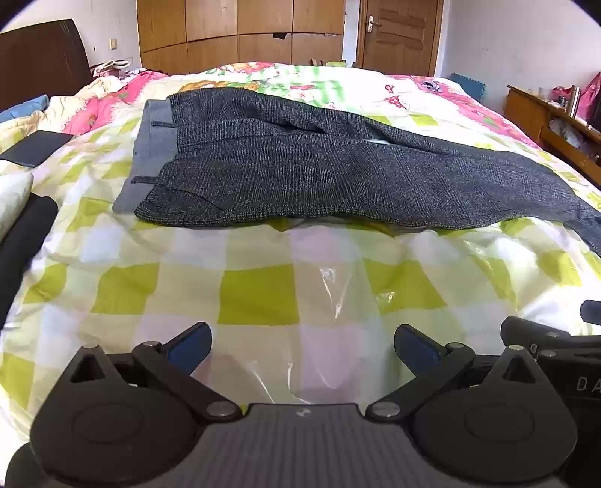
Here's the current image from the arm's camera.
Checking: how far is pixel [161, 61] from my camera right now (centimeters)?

163.4 centimeters

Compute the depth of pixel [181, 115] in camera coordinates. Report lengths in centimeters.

33.6 centimeters

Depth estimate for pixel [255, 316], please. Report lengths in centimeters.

17.3 centimeters

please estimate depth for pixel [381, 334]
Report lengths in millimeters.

165 millimeters

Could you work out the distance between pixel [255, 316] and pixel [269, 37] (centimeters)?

230.7 centimeters

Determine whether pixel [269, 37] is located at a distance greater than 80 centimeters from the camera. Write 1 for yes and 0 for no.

1

